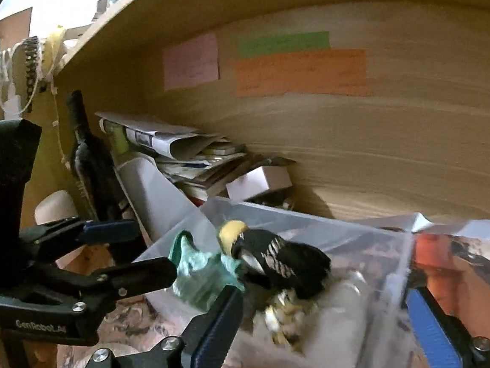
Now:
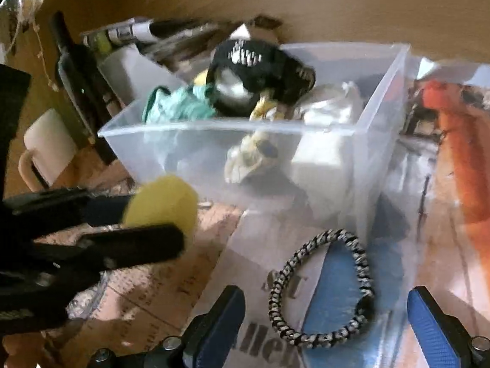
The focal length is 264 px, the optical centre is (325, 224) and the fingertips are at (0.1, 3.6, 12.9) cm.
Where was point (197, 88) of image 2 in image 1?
[226, 259]
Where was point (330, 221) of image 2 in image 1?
out of view
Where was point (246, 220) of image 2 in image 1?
out of view
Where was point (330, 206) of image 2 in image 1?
out of view
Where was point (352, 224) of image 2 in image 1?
out of view
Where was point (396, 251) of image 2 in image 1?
out of view
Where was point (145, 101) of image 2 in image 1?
[170, 245]
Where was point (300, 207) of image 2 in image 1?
out of view
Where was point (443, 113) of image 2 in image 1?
[432, 271]
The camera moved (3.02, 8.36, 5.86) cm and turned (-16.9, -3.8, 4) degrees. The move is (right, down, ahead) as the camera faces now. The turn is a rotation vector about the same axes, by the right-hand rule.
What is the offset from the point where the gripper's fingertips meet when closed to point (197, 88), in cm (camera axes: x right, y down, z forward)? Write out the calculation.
In image 1: (226, 259)
Lens distortion: too large to triangulate
Depth ≈ 18.4 cm
Right of the camera ≈ -10.9 cm
Down from the camera ≈ -11.6 cm
From the fingertips = (right, down, depth) - fingertips = (-10.9, -11.6, 18.4) - (0.1, 3.6, 12.9) = (-11.0, -15.2, 5.5) cm
Between the fingers? no
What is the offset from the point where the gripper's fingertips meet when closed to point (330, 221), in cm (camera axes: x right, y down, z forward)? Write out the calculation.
In image 1: out of view, so can't triangulate
Depth ≈ 15.1 cm
Right of the camera = (x - centre x) × depth / focal length = (330 - 325) × 15.1 / 264 = 0.3 cm
Down from the camera = (y - centre y) × depth / focal length = (221 - 224) × 15.1 / 264 = -0.2 cm
From the fingertips = (right, down, depth) - fingertips = (0.3, -0.2, 15.1) - (0.1, 3.6, 12.9) = (0.2, -3.8, 2.2) cm
Between the fingers? no
